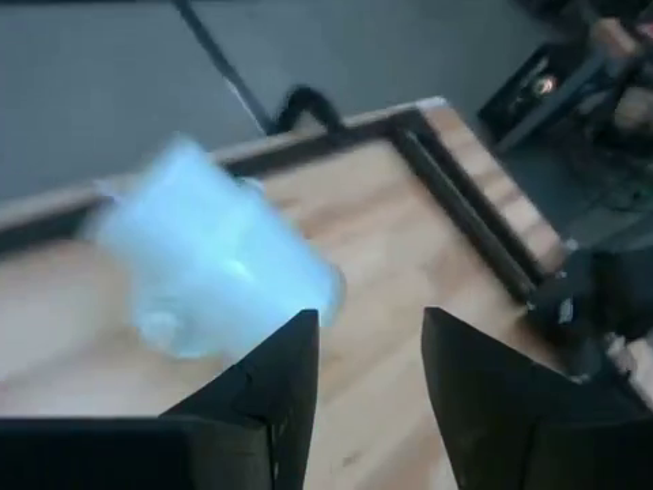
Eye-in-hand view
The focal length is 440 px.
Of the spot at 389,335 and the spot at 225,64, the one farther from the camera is the spot at 225,64.
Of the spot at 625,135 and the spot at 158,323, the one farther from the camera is the spot at 625,135.
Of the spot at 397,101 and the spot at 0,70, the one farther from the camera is the spot at 397,101.
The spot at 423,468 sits 42 centimetres from the camera.
